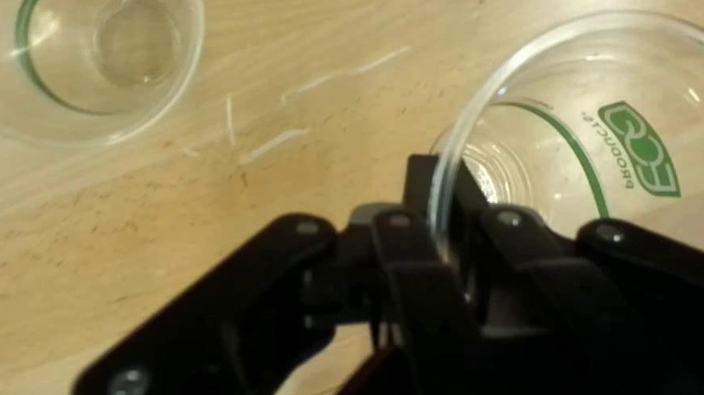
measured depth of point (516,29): 13.4 in
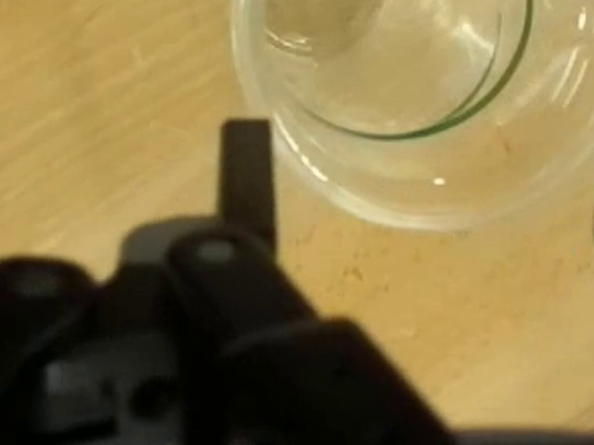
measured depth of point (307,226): 13.7 in
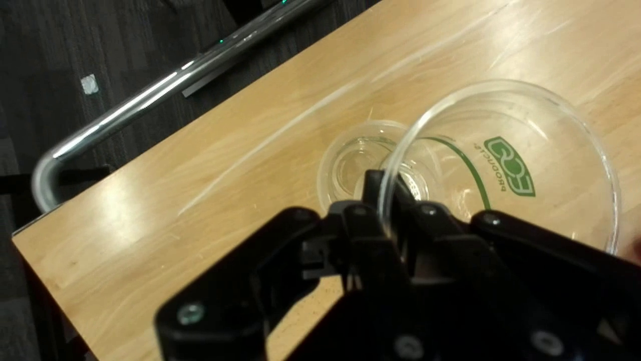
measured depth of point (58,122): 52.7 in
